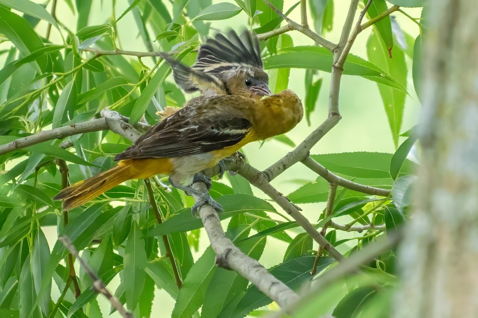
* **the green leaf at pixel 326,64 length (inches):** 4.0
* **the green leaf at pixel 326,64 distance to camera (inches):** 21.3
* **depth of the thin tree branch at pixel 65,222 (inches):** 21.1
